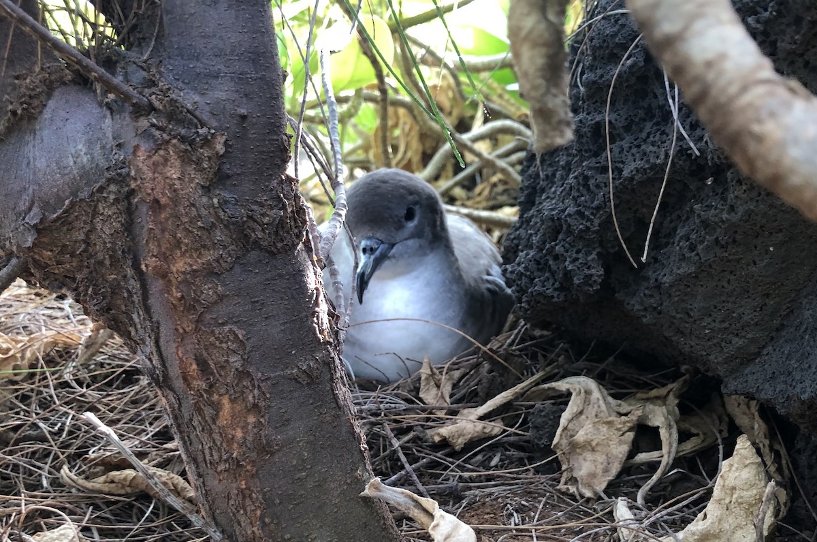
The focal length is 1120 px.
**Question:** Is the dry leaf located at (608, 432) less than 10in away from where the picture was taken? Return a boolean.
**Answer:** false

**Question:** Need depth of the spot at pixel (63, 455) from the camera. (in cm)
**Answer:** 56.1cm

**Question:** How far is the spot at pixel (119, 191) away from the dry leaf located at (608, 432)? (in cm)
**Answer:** 25.9cm

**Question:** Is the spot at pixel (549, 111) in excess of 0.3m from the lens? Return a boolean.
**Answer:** true

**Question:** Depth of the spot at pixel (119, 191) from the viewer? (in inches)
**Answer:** 16.8in

